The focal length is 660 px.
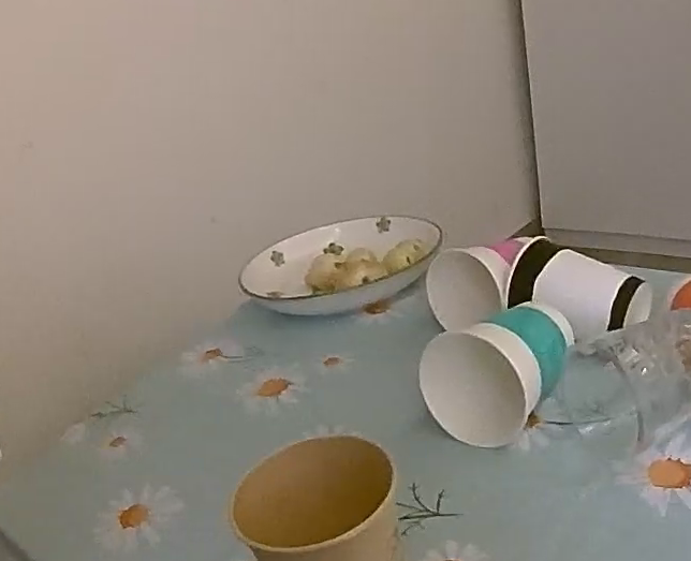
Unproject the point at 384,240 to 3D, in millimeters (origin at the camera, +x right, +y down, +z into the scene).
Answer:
(42, -44, 730)

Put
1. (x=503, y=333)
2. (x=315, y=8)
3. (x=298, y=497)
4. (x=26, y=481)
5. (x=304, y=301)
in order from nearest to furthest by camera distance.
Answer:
1. (x=298, y=497)
2. (x=503, y=333)
3. (x=26, y=481)
4. (x=304, y=301)
5. (x=315, y=8)

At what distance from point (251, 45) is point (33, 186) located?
414mm

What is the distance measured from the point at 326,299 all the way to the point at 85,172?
0.43m

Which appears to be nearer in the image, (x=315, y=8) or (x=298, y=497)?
(x=298, y=497)

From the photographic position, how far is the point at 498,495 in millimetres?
343

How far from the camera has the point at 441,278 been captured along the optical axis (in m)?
0.51

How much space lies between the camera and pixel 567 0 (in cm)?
148.6

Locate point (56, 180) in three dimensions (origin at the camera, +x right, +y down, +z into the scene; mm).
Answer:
(-370, -137, 777)

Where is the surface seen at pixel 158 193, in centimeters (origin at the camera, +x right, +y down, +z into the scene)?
(-26.5, -12.7, 90.0)

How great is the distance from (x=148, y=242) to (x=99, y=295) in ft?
0.34

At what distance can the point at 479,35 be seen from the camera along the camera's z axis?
148.6 centimetres

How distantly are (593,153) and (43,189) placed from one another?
1325mm

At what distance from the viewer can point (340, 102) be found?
1.17 metres

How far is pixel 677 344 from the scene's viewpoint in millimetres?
330

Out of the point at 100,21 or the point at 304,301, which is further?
the point at 100,21

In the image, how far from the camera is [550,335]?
15.64 inches

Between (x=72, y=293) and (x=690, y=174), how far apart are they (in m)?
1.38

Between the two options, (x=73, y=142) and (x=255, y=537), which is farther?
(x=73, y=142)

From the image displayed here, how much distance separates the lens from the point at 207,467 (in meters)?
0.44

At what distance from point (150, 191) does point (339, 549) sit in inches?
29.61

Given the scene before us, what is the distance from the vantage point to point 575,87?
1563mm

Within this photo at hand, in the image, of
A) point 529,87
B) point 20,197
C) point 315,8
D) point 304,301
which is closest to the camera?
point 304,301
